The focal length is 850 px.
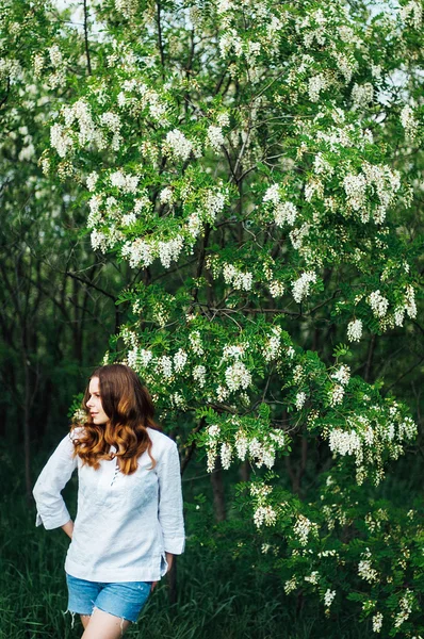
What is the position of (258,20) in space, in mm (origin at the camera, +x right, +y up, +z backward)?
(279, 1796, -5105)

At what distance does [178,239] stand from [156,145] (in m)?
0.81

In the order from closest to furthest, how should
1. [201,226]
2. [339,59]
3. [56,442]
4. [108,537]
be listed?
[108,537], [201,226], [339,59], [56,442]

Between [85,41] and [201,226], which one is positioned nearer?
[201,226]

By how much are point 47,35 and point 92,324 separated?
207 inches

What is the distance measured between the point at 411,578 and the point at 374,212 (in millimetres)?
2416

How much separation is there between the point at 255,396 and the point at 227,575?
1.52 metres

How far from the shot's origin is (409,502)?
856 cm

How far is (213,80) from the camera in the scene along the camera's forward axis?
617cm

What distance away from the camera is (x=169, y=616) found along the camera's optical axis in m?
5.74

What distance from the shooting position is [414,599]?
201 inches

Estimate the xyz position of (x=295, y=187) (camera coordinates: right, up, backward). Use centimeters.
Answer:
(52, 81, -526)

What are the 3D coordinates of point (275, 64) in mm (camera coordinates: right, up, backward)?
(401, 1615, -5375)

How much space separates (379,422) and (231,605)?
2.16 meters

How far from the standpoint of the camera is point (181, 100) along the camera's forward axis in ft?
18.8

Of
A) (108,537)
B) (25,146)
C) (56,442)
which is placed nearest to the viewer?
(108,537)

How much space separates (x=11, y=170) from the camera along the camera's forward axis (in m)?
8.31

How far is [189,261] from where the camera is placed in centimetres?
649

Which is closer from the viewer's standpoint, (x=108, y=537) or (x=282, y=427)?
(x=108, y=537)

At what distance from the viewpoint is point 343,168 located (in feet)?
14.8

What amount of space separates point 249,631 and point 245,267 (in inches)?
96.8

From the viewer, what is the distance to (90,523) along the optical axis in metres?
3.17

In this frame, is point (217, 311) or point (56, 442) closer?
point (217, 311)
